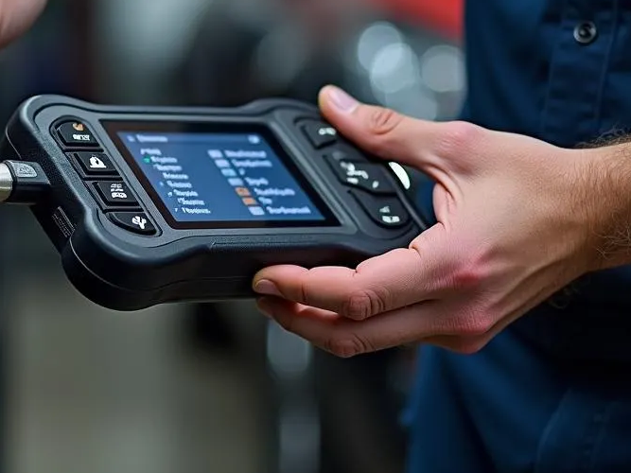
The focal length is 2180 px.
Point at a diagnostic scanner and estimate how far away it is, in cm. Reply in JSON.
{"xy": [202, 197], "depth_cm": 111.2}
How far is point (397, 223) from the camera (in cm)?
113.0
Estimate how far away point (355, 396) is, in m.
1.944
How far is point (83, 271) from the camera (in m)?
1.037
